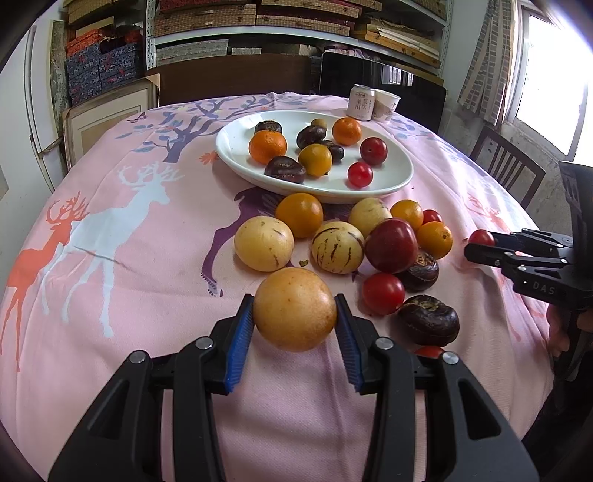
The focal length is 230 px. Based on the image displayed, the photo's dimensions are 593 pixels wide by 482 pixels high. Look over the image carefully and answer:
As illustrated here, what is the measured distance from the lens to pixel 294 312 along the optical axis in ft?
0.325

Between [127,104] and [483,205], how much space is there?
1.424 meters

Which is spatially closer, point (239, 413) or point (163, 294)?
point (239, 413)

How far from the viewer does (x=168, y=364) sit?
0.223ft

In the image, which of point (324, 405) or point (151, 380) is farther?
point (324, 405)

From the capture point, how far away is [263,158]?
0.810 ft

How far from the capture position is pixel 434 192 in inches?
10.93

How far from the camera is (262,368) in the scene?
0.118 m

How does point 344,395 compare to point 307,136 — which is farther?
point 307,136

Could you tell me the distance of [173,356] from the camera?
7.3 centimetres

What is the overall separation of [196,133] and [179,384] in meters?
0.400

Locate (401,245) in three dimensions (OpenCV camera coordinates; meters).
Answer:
(0.068, 0.001, 0.134)

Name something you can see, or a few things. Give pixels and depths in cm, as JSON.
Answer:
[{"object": "yellow fruit", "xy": [294, 309], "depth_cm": 9.9}]

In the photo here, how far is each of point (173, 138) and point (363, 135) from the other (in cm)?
32.8

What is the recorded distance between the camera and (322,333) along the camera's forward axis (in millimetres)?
101

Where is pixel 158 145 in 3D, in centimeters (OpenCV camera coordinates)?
(-22.8, -16.8, 31.2)

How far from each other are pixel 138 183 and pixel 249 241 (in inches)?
7.47

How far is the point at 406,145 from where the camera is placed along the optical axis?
0.402 meters
